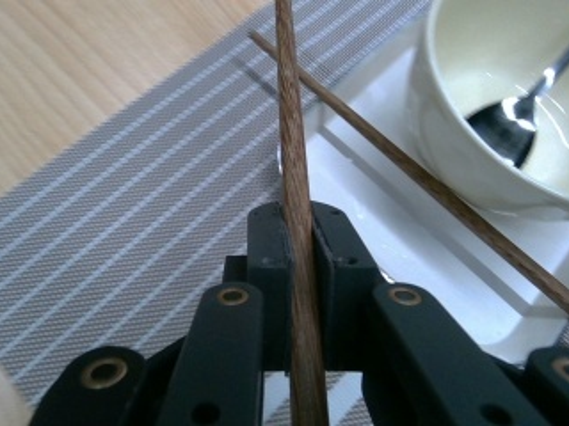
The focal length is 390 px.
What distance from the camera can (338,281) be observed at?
0.079 metres

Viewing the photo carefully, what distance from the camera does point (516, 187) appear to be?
0.472 ft

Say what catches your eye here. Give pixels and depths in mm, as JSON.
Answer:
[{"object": "white square plate", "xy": [432, 267], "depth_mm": 193}, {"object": "grey striped placemat", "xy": [104, 231], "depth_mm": 181}, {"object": "metal spoon", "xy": [520, 110], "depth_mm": 190}, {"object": "cream bowl", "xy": [452, 114], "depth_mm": 143}]

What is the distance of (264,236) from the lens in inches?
3.59

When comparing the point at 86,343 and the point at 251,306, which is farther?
the point at 86,343

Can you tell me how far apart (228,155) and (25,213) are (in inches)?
4.10

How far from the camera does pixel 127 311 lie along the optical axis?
171 mm

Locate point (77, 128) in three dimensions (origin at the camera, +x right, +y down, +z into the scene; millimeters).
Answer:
(-110, -45, 197)

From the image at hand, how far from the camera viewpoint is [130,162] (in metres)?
0.194

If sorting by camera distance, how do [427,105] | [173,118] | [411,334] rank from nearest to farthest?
[411,334] → [427,105] → [173,118]

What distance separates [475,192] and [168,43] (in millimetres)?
181

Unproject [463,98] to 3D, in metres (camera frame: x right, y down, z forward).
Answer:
(0.097, -0.062, 0.216)

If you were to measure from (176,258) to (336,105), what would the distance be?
0.354ft

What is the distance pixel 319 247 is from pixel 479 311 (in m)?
0.137

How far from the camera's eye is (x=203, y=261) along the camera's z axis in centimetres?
18.2

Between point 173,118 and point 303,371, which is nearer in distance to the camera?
point 303,371

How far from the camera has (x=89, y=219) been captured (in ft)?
0.599

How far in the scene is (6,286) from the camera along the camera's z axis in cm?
16.8
